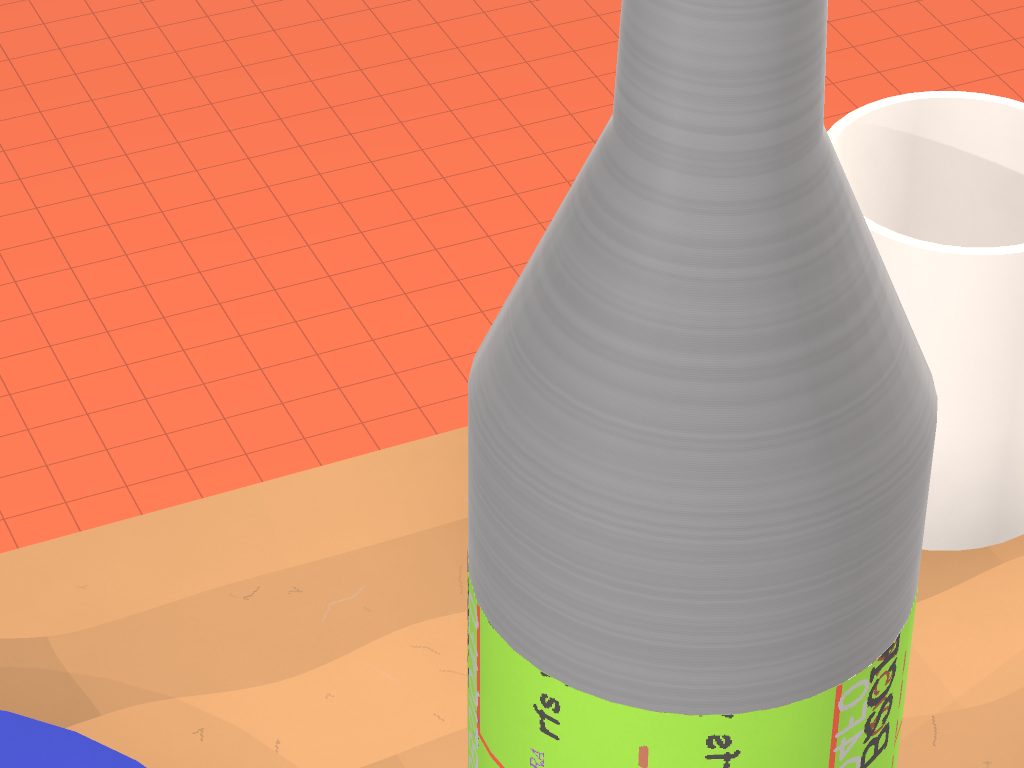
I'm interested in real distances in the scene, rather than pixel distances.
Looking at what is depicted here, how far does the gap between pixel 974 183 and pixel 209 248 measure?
5.558 feet

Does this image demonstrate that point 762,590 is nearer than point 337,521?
Yes

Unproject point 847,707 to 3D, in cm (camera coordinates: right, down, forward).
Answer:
(5.5, 5.3, 49.8)

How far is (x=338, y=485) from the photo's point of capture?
30.19 inches

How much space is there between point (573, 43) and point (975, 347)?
197.7cm

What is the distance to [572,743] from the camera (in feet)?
1.638

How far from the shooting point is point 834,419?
0.466 meters

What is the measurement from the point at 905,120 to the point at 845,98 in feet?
6.126

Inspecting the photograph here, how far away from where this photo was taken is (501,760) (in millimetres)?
518

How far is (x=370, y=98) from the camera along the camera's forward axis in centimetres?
259.2

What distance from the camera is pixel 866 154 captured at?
74.9cm

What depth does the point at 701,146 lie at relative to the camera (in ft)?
1.470

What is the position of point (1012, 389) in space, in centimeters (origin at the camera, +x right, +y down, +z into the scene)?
(11.8, 0.1, 72.1)

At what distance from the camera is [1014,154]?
0.751m

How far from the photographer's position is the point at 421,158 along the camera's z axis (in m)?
2.521

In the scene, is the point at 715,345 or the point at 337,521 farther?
the point at 337,521

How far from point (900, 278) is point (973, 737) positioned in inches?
4.18

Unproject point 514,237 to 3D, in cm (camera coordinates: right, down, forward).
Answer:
(0.2, -11.6, 243.2)

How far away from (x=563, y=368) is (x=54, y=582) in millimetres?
297
